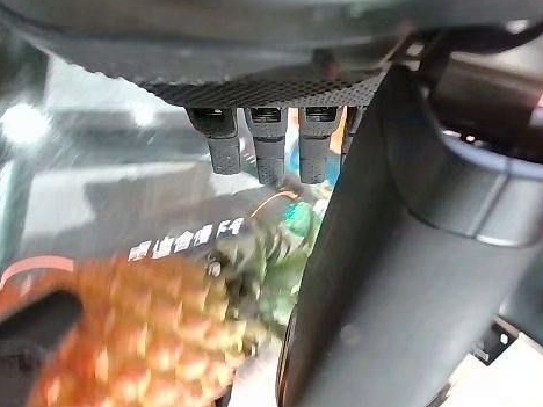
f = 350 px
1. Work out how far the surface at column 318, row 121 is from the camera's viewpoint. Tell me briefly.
Somewhere near 14.4cm.
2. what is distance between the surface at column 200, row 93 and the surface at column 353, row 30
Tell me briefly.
They're about 4.7cm apart.
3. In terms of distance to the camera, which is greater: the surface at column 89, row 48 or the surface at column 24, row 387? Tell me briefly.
It would be the surface at column 24, row 387.
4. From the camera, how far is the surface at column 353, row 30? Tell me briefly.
It's about 4.9cm away.
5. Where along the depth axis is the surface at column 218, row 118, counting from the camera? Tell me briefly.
It's about 14.1cm away.
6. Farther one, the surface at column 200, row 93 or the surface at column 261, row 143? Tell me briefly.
The more distant is the surface at column 261, row 143.
